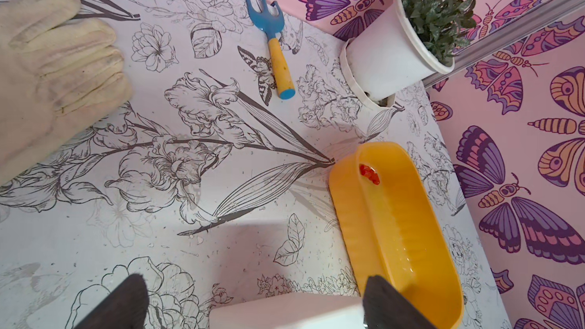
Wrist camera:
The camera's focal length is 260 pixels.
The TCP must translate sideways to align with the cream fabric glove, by 8 inches to the left.
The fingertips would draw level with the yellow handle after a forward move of 13 inches.
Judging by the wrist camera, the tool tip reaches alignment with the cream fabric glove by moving up.
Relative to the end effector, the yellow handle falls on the right.
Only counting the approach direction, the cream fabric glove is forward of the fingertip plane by 6 inches.
